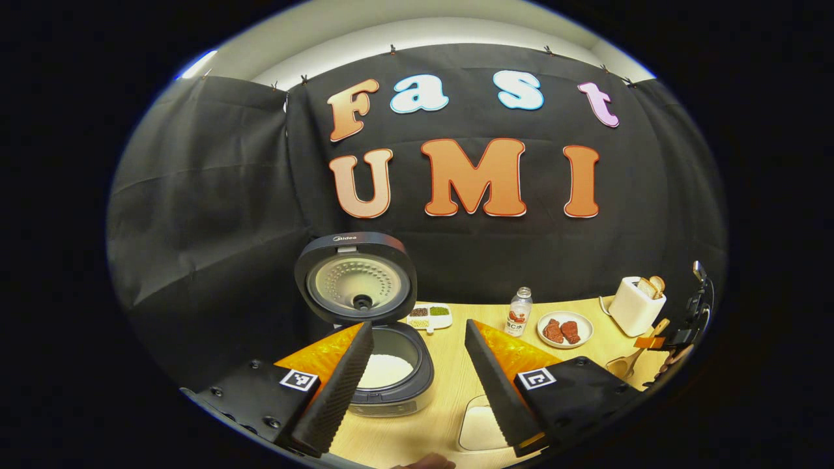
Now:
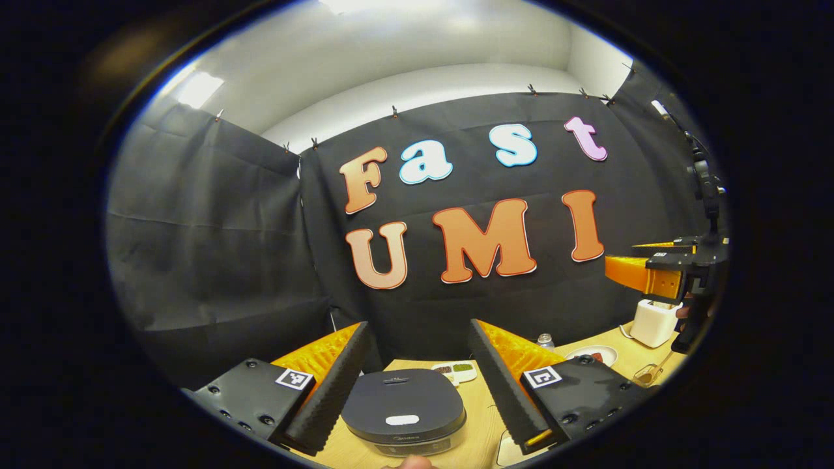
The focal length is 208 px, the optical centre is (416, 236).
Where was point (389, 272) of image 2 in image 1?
[371, 200]
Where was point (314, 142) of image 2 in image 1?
[303, 78]
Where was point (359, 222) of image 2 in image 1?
[344, 149]
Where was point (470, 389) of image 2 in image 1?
[443, 337]
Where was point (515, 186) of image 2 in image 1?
[515, 128]
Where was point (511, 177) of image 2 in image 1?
[512, 118]
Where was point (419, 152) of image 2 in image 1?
[414, 85]
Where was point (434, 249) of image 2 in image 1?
[420, 179]
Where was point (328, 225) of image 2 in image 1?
[311, 153]
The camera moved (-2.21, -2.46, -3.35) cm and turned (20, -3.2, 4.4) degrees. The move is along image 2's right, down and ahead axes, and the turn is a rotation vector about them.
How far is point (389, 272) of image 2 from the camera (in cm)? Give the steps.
Match in image 1: (371, 200)
Lens distortion: small
Corrected for the turn = (371, 200) rotated by (-20, 3.2, -4.4) degrees = (383, 276)
Shift in x = 383 - 389 = -6 px, too small to triangulate
Depth by eye ≈ 87.9 cm
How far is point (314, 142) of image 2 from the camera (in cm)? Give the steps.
Match in image 1: (303, 78)
Lens distortion: too large to triangulate
Depth by eye ≈ 114.3 cm
